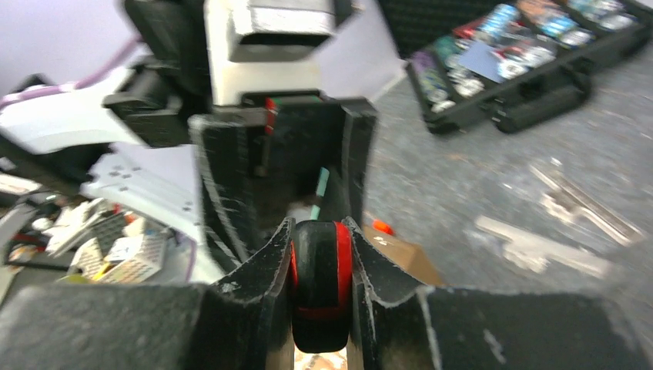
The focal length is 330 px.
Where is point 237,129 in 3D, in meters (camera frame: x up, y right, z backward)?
(0.027, -0.042, -0.158)

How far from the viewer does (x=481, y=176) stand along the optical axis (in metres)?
0.510

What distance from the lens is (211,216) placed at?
0.197 metres

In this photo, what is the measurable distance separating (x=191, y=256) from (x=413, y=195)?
1.790 ft

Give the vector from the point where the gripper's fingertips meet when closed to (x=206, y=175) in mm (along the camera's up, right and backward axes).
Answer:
(22, -57, -15)

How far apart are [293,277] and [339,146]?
130 millimetres

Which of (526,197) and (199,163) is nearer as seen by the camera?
(199,163)

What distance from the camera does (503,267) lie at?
0.421m

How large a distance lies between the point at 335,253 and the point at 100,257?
1.143 meters

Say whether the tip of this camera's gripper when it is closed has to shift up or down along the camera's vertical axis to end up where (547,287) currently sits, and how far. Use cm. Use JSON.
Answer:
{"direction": "down", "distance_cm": 10.2}

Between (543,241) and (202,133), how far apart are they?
0.428 m

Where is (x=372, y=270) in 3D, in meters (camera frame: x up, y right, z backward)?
(-0.022, 0.012, -0.087)

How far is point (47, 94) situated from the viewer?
331 mm

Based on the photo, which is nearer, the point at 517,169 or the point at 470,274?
the point at 470,274

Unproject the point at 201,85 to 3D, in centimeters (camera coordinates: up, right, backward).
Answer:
(7.0, -8.5, -22.9)

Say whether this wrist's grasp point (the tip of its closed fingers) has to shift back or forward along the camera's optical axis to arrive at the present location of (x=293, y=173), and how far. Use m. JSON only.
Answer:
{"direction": "forward", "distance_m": 0.056}

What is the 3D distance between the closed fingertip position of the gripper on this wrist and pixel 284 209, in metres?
0.076

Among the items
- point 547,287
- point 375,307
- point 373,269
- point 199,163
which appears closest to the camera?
point 375,307

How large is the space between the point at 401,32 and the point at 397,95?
4.97 inches

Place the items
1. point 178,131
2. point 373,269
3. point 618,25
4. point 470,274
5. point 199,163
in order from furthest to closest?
1. point 618,25
2. point 470,274
3. point 178,131
4. point 199,163
5. point 373,269

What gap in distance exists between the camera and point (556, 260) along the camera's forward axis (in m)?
0.394

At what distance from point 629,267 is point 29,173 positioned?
681 millimetres

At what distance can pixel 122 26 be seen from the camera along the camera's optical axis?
59.2 cm

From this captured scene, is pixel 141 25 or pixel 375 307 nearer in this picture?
pixel 375 307

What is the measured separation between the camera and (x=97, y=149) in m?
0.438

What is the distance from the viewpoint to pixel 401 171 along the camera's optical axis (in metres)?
0.601

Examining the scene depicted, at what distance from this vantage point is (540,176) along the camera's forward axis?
461mm
